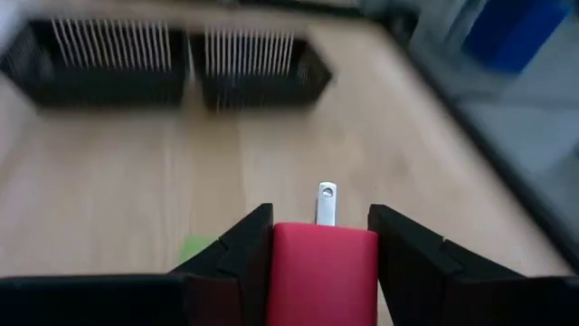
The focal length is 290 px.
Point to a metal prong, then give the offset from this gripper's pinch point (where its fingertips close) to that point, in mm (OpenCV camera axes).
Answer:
[327,201], offset (1, -7, -15)

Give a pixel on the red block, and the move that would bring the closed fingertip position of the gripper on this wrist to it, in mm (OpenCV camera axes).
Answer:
(323, 263), offset (-2, 6, -36)

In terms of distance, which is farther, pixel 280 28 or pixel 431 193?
pixel 280 28

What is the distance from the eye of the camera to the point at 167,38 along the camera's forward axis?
336 mm

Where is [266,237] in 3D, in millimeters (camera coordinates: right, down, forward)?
(-7, 20, 81)

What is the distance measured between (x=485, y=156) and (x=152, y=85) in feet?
1.282

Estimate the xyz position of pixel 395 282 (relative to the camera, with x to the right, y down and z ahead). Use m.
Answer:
(0.029, 0.032, 0.079)

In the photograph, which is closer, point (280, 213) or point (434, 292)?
point (434, 292)

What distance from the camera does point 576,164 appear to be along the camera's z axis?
1919 mm

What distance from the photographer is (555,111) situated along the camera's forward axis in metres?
2.379

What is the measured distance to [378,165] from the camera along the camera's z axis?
0.322 metres

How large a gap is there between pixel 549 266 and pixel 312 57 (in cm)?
33.1

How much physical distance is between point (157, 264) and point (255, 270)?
16.5 cm

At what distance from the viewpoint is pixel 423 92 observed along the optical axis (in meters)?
0.452

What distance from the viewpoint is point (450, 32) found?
261.7cm

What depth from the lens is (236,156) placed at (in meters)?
0.289

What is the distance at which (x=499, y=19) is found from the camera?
7.975 feet

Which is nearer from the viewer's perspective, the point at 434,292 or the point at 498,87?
the point at 434,292

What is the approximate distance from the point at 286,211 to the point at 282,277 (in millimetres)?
186
